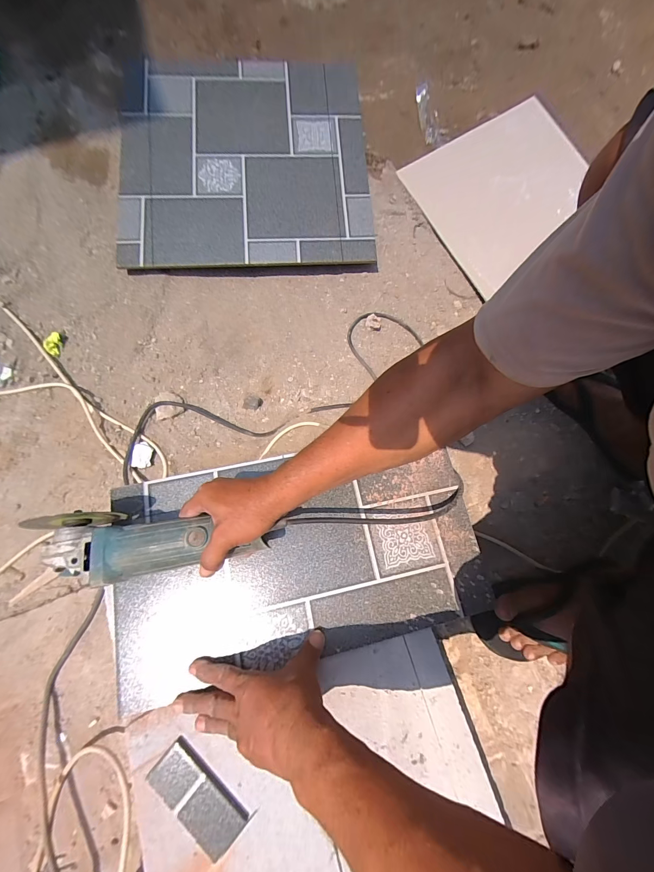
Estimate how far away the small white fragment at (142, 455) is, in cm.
56.5
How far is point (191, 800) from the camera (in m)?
0.36
